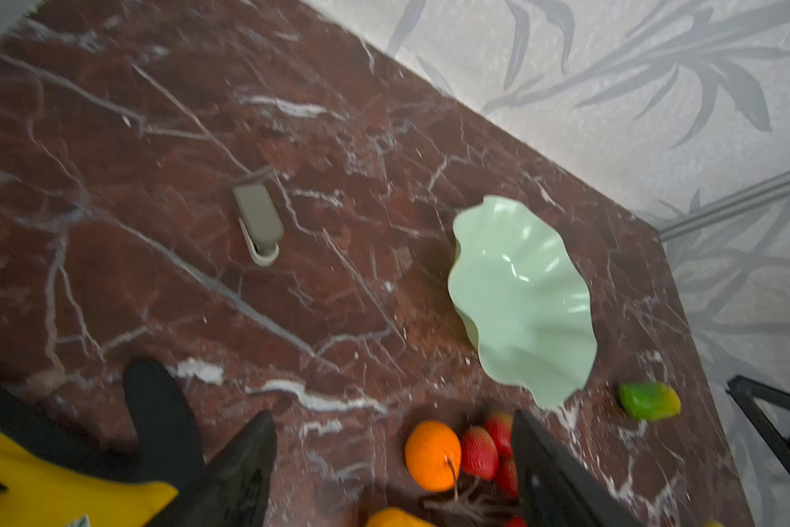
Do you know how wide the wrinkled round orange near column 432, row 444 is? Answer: 49 millimetres wide.
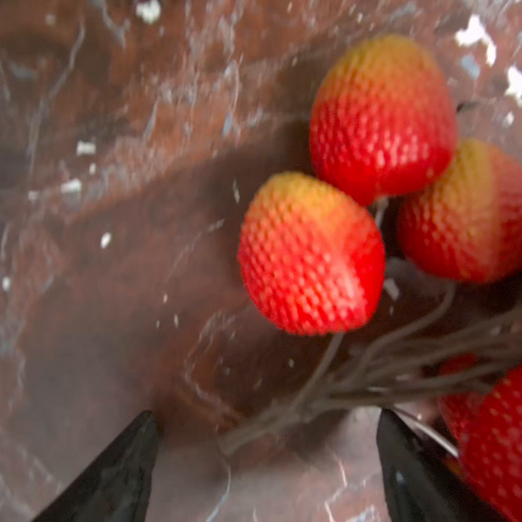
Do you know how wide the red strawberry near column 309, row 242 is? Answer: 40 millimetres wide.
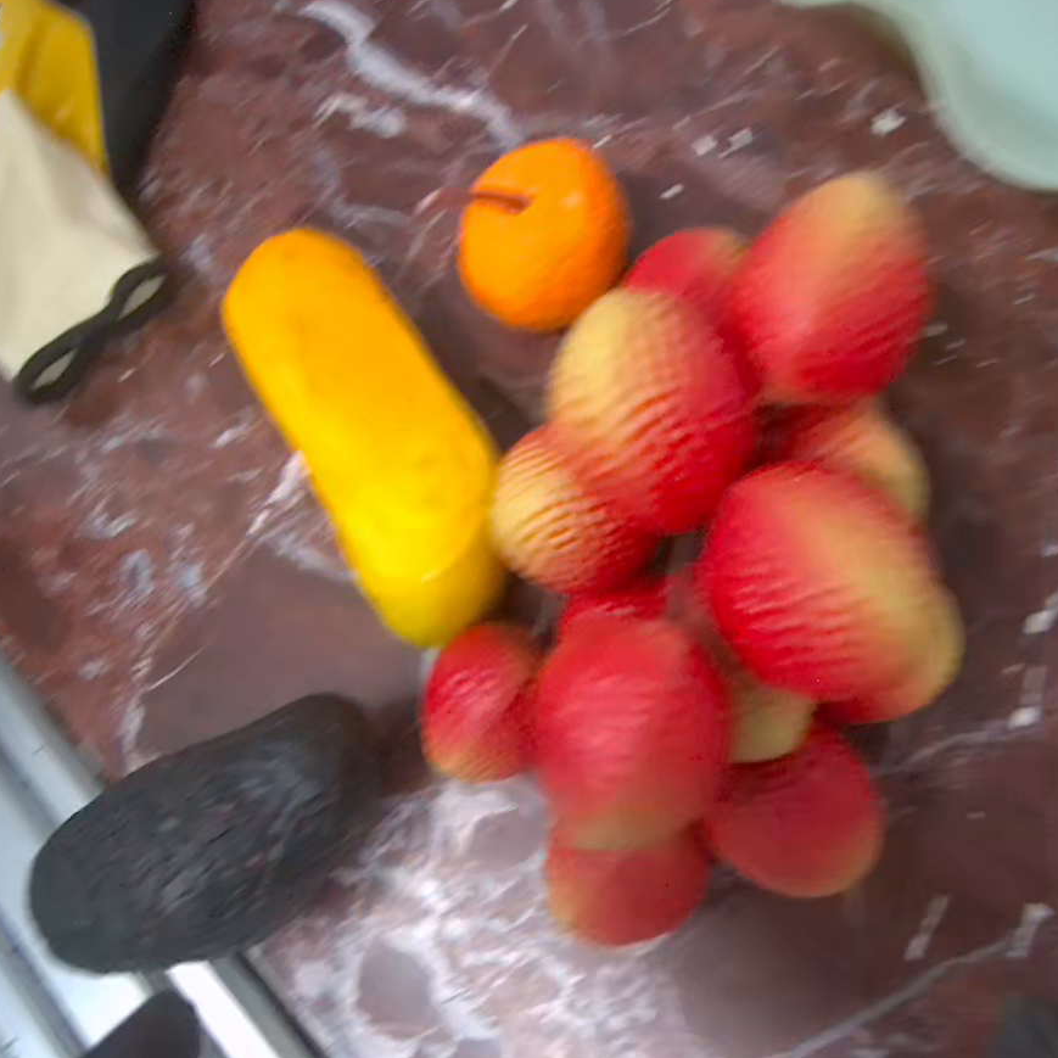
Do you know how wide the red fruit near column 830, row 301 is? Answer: 34 millimetres wide.
